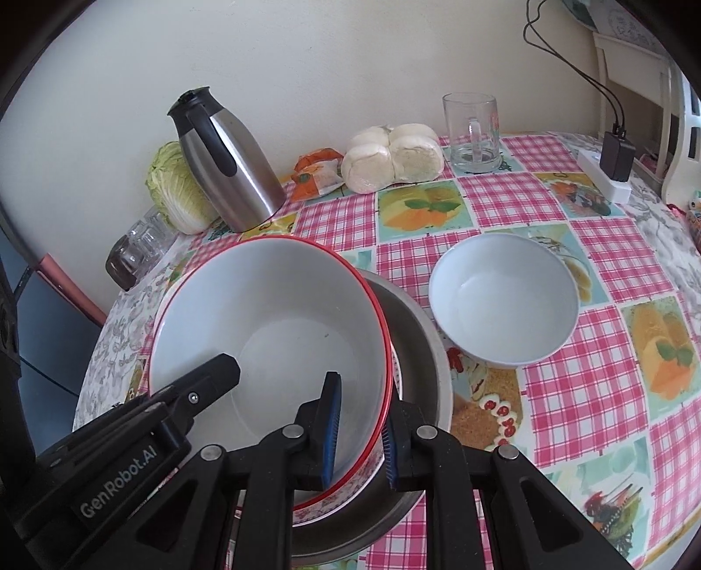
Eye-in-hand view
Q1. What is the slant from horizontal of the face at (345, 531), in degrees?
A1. 21°

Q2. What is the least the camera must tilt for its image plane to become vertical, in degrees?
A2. 47°

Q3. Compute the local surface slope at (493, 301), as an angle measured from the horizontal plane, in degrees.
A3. 7°

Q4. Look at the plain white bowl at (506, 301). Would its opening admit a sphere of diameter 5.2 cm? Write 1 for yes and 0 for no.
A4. 1

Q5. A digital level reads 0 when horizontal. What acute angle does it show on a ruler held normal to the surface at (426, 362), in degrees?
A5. 67°

